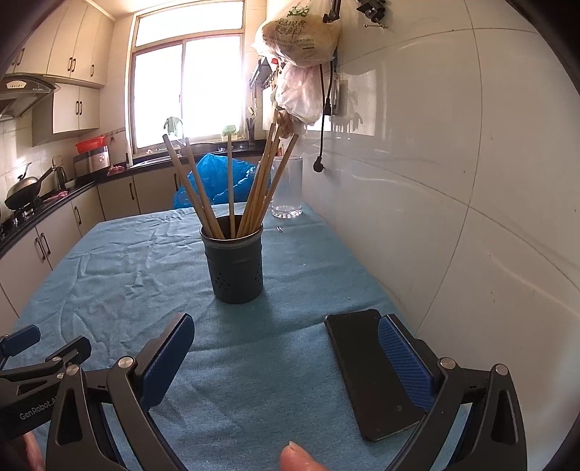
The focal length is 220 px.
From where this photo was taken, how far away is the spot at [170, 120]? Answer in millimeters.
1426 millimeters

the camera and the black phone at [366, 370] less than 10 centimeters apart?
no

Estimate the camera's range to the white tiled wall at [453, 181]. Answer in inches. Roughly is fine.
10 inches

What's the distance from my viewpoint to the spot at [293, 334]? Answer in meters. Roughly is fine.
0.25 meters

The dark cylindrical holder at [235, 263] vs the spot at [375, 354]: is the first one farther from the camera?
yes

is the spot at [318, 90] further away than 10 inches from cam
yes

